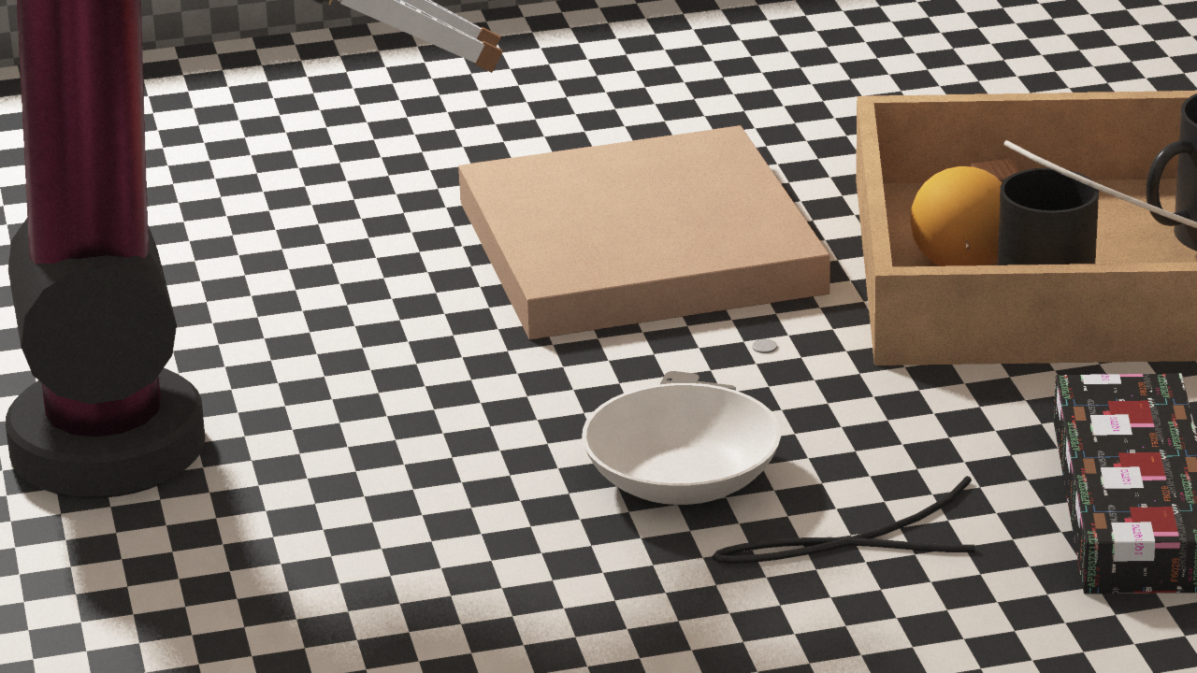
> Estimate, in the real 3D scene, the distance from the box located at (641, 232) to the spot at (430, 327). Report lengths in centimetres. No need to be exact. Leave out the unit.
18
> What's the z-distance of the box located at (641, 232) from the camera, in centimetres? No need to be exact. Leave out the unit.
268
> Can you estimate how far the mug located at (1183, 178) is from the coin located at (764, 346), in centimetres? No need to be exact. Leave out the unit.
36
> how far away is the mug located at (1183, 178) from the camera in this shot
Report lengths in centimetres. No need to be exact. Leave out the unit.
268
